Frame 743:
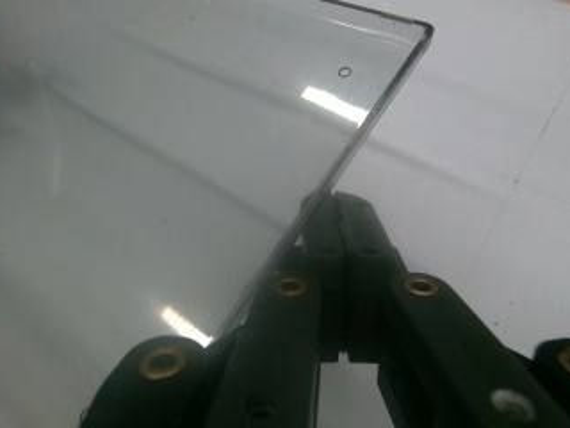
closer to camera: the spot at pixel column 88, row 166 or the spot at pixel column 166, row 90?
The spot at pixel column 88, row 166

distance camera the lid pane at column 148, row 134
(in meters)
0.184 m

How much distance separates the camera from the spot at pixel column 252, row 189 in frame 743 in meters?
0.159 m

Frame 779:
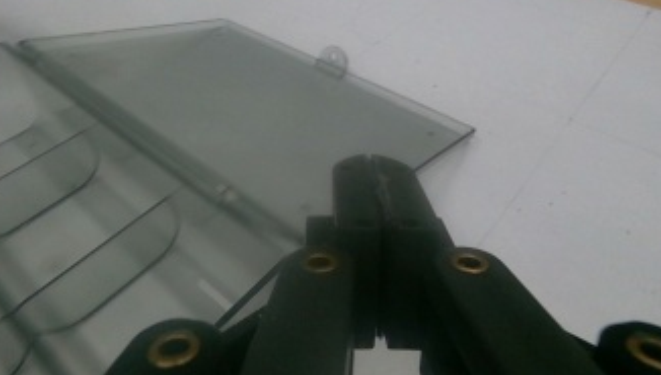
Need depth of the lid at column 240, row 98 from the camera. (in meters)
0.238 m

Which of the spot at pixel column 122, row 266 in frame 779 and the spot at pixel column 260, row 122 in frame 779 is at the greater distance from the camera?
The spot at pixel column 260, row 122 in frame 779

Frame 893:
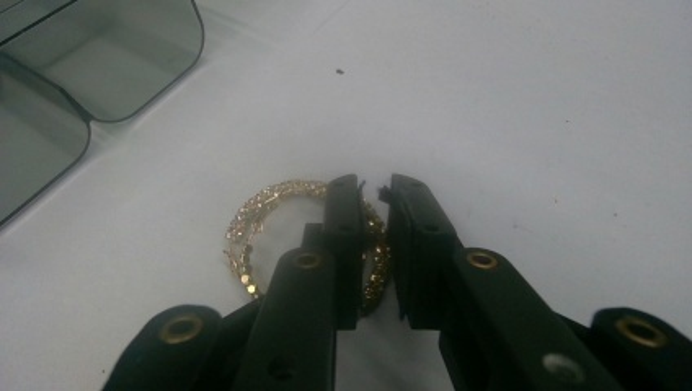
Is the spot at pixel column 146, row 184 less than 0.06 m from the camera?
No

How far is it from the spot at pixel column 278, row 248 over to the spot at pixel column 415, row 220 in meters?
0.050 m

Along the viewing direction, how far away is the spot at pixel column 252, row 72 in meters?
0.153 m

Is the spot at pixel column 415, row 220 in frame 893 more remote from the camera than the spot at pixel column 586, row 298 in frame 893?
No

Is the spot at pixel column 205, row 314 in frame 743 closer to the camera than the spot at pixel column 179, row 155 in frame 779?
Yes

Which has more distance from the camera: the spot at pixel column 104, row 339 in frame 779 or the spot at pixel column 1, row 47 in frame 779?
The spot at pixel column 1, row 47 in frame 779

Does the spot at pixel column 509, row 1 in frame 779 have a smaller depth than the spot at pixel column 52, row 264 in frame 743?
No

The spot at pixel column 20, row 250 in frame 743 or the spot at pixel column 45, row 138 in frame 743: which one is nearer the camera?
The spot at pixel column 20, row 250 in frame 743

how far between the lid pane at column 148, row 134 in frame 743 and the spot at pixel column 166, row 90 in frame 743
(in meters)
0.034 m

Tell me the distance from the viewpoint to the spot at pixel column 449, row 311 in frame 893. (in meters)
0.065 m

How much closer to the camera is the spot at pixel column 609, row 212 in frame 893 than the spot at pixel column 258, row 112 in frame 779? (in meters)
0.116 m

